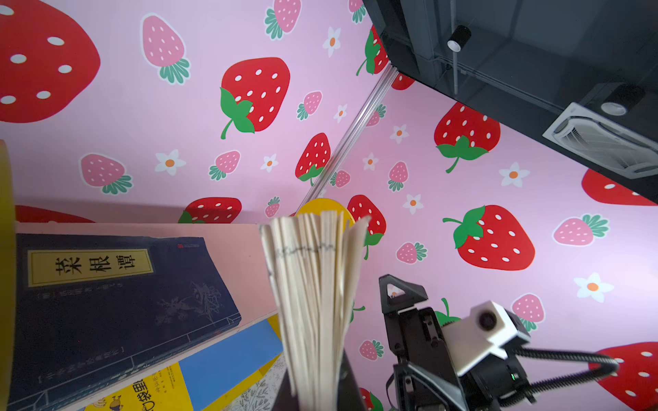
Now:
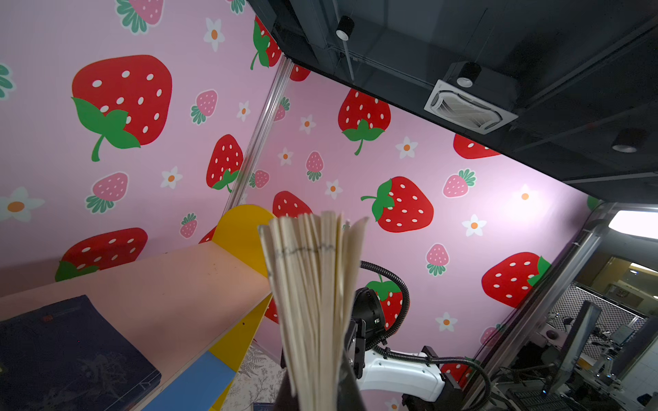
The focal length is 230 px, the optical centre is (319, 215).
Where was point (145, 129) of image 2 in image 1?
[261, 119]
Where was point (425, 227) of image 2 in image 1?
[519, 271]
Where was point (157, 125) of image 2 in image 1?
[270, 117]
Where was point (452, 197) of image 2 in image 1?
[566, 244]
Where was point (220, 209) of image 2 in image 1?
[300, 199]
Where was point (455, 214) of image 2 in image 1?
[566, 266]
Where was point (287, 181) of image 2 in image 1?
[367, 186]
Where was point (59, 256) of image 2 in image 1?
[184, 206]
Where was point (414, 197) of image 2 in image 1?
[511, 233]
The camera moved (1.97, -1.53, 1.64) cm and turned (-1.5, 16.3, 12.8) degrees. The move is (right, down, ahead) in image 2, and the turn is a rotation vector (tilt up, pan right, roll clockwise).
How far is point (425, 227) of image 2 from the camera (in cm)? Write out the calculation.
Same point in image 1: (519, 271)
Lens distortion: small
With the camera's turn undone = (519, 271) rotated by (1.5, -16.3, -12.8) degrees = (430, 224)
Parallax in x = 430 - 425 = 5 px, too small to triangulate
Depth ≈ 72.7 cm
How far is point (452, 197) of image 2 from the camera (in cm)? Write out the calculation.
Same point in image 1: (566, 244)
Lens distortion: small
With the camera's turn undone = (566, 244) rotated by (1.5, -16.3, -12.8) degrees = (456, 195)
Parallax in x = 456 - 452 = 4 px, too small to triangulate
Depth ≈ 69.8 cm
